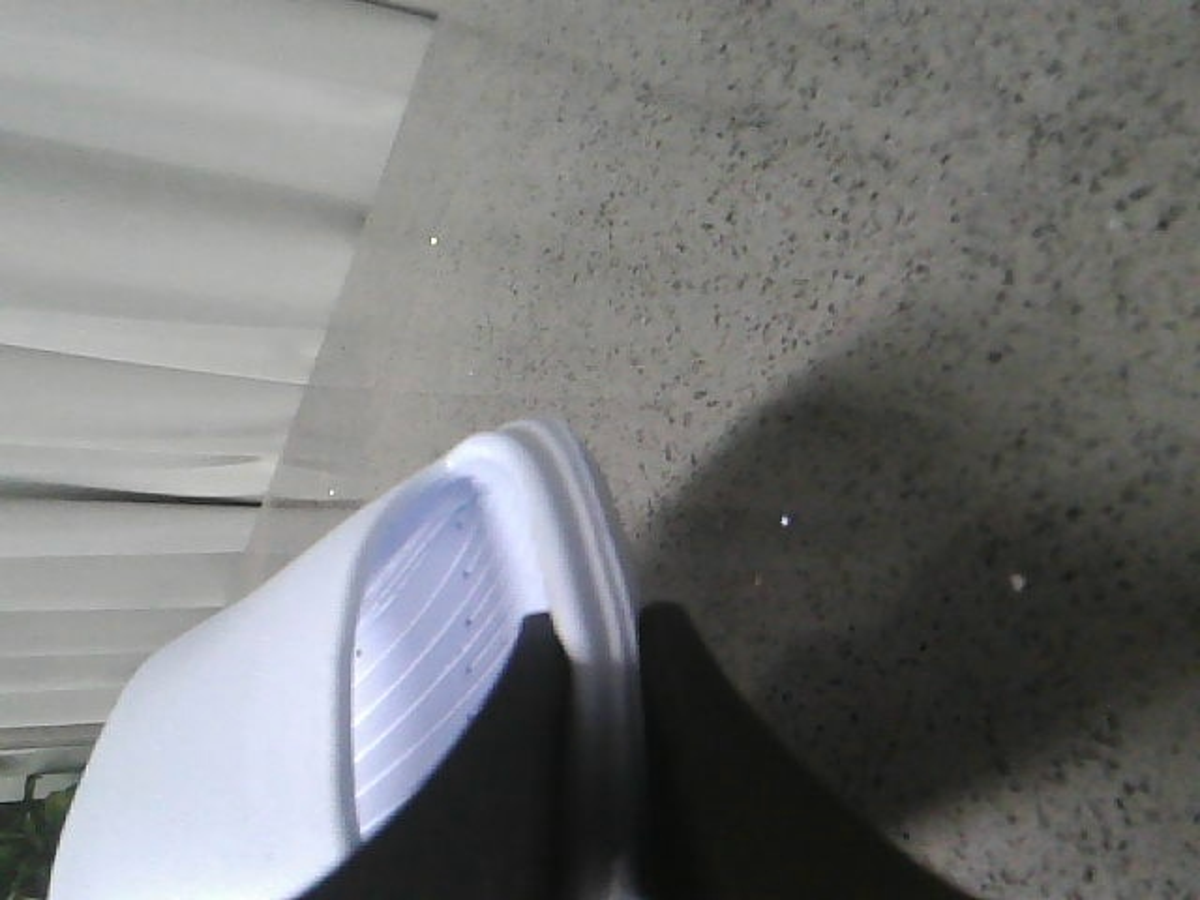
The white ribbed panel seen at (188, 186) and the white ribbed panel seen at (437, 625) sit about 21 inches from each other.
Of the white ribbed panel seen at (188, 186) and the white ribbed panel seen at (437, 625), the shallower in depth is the white ribbed panel seen at (437, 625).
